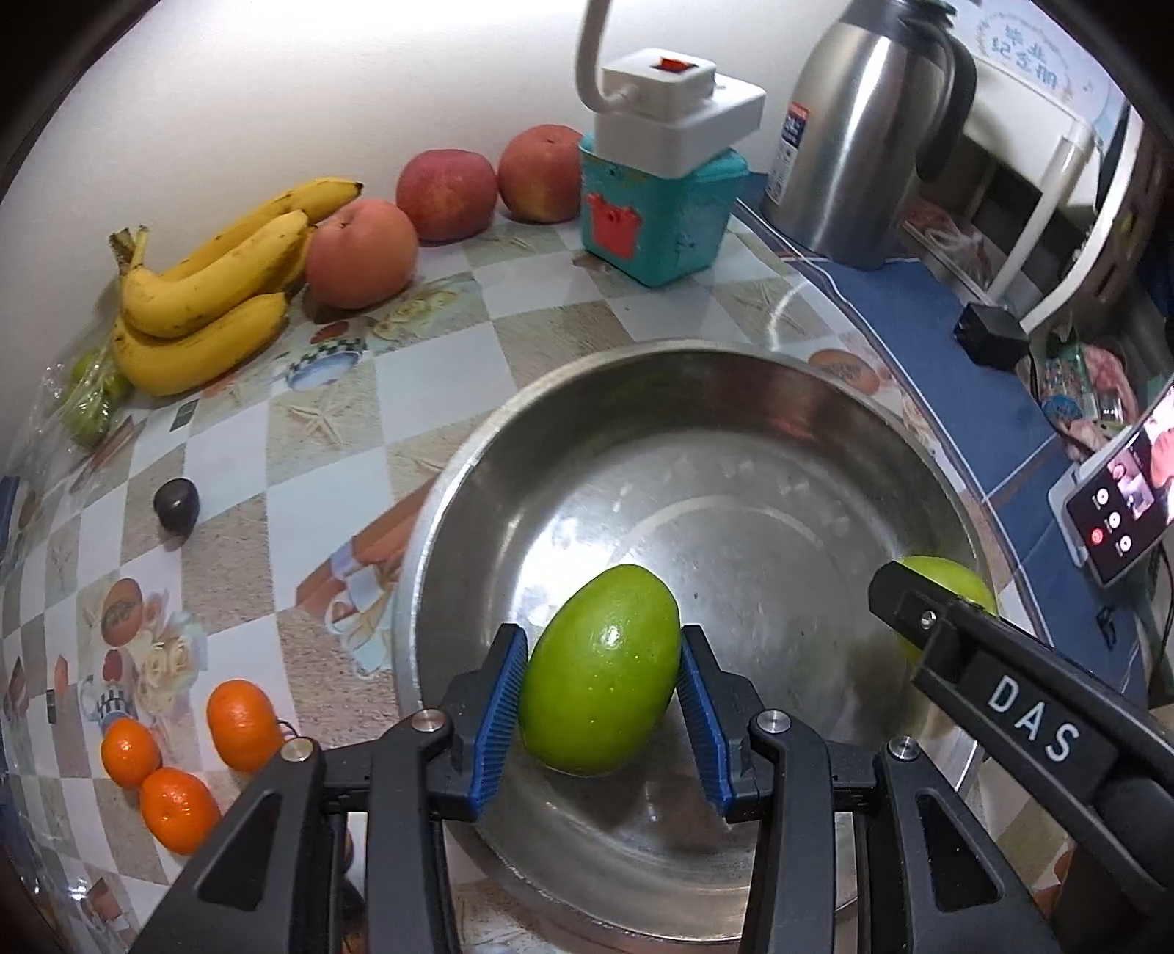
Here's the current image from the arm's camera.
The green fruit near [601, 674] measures 1.4 in across.
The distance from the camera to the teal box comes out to 8.2 in.
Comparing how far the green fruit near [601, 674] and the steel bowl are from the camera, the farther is the steel bowl.
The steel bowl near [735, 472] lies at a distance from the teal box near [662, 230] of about 5.5 in.
